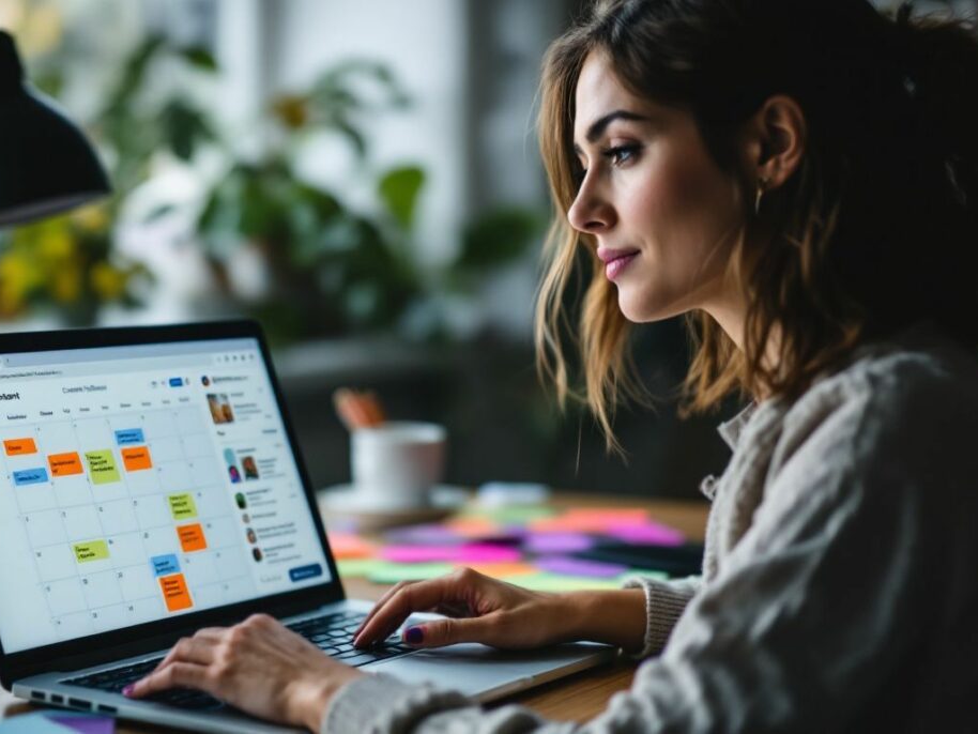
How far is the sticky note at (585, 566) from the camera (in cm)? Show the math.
Edges: (533, 560), (625, 573)
Actual size ≈ 10.1 cm
Apparent size = √((625 - 533)² + (573 - 560)²) = 93 px
Focal length ≈ 1300 px
Distance = focal length × actual size / apparent size = 1300 × 10.1 / 93 = 141.2 cm
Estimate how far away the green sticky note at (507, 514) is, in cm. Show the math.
Edges: (460, 516), (555, 513)
Actual size ≈ 12.8 cm
Apparent size = √((555 - 460)² + (516 - 513)²) = 95 px
Distance = focal length × actual size / apparent size = 1300 × 12.8 / 95 = 175.2 cm
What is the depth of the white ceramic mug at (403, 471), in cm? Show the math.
Edges: (350, 462), (444, 462)
Actual size ≈ 12.3 cm
Apparent size = 444 - 350 = 94 px
Distance = focal length × actual size / apparent size = 1300 × 12.3 / 94 = 170.1 cm
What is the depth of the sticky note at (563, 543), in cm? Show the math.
Edges: (523, 544), (595, 542)
Actual size ≈ 8.5 cm
Apparent size = √((595 - 523)² + (544 - 542)²) = 72 px
Distance = focal length × actual size / apparent size = 1300 × 8.5 / 72 = 153.5 cm
